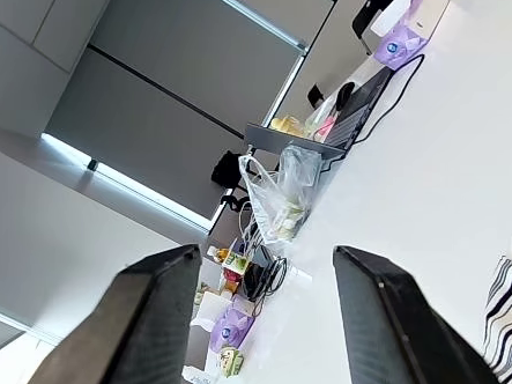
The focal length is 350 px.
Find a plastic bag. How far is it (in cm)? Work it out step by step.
Pixel: (281, 202)
Edge pixels: (252, 205), (316, 186)
Span in pixels = sqrt((316 - 252)^2 + (205 - 186)^2) = 67 px
Physical span: about 16.9 cm
Depth = focal length * physical span / span in pixels = 350 * 16.9 / 67 = 88.3 cm
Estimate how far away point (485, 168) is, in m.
0.320
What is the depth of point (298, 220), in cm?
84.4
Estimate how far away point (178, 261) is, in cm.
8.5
